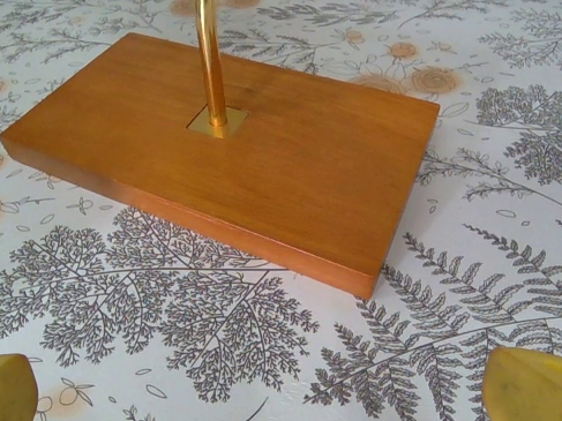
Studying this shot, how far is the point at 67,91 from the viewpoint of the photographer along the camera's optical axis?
0.259 metres

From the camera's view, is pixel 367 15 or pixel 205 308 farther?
pixel 367 15

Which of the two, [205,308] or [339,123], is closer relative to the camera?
[205,308]

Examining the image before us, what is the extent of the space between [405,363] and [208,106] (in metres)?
0.153

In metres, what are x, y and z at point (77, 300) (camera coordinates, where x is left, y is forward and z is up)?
(0.089, 0.191, -0.039)

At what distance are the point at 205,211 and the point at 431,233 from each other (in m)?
0.105

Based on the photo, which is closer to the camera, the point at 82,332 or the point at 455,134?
the point at 82,332

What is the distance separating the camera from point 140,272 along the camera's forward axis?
7.88 inches

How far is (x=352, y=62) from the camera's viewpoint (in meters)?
0.308

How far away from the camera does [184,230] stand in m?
0.215

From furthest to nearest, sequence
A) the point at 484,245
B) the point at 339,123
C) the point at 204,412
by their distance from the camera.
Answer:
the point at 339,123, the point at 484,245, the point at 204,412

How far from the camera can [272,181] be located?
213mm

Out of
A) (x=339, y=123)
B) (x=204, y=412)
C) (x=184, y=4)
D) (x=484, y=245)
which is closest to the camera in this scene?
(x=204, y=412)

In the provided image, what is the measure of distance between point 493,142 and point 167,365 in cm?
20.6

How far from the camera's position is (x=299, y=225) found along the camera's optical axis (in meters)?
0.196

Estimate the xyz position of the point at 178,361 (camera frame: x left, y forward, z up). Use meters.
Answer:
(0.040, 0.174, -0.059)

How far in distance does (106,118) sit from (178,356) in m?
0.140

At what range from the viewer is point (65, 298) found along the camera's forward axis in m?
0.192

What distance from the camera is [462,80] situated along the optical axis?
0.963 feet

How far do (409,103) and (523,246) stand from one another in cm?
9.3

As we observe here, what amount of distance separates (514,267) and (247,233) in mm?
118

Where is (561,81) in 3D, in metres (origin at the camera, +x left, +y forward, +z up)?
(-0.177, 0.292, 0.082)

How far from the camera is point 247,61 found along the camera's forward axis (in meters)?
0.277
